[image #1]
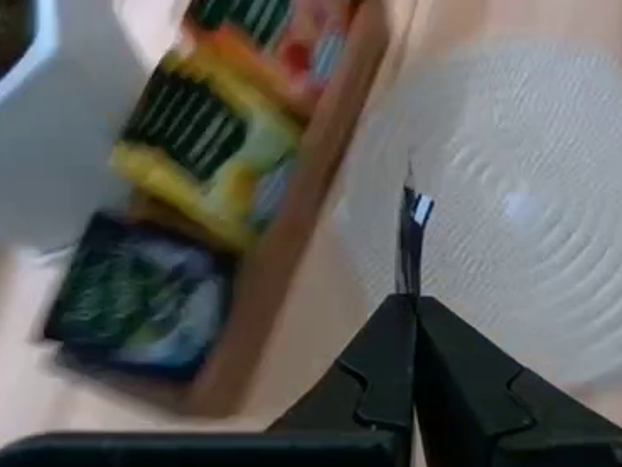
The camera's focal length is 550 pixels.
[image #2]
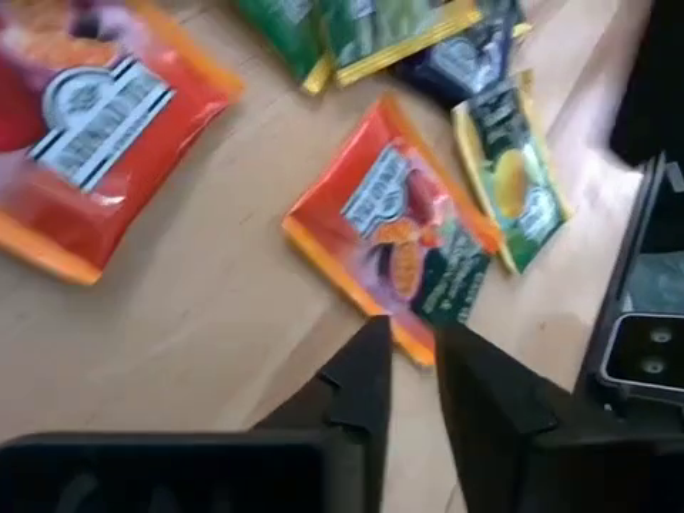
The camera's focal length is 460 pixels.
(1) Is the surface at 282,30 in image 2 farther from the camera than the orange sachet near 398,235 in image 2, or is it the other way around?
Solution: the orange sachet near 398,235 in image 2
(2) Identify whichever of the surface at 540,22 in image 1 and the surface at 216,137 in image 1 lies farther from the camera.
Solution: the surface at 540,22 in image 1
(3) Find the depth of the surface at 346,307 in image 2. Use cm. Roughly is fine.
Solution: 14cm
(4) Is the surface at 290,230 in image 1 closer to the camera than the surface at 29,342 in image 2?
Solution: no
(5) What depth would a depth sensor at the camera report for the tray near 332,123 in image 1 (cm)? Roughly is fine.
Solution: 29cm
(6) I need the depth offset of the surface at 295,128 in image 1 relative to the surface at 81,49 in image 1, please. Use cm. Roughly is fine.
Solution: 5cm
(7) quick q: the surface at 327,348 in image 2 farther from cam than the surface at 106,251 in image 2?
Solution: yes
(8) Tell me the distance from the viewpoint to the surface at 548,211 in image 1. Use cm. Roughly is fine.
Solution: 28cm
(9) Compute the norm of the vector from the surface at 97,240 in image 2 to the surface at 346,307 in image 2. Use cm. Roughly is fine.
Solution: 7cm
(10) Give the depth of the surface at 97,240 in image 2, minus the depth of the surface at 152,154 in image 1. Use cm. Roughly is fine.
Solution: -17cm
